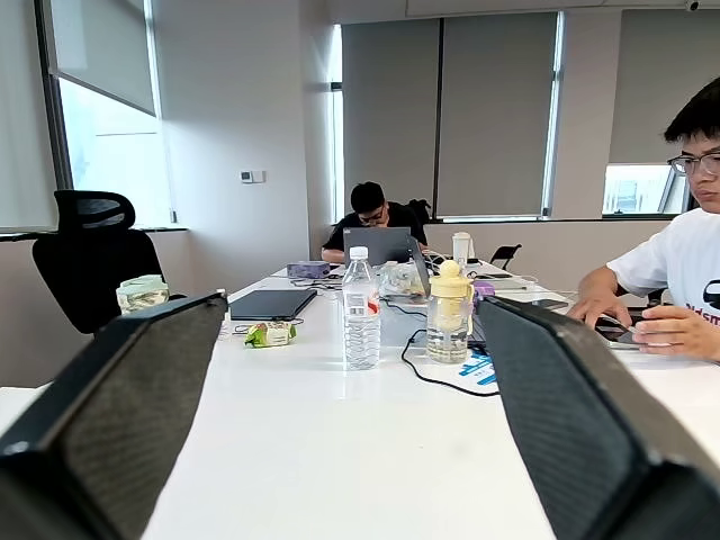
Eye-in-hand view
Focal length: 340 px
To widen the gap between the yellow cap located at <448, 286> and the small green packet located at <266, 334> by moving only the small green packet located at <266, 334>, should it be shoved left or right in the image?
left
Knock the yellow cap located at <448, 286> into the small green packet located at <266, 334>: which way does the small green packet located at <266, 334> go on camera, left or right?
left
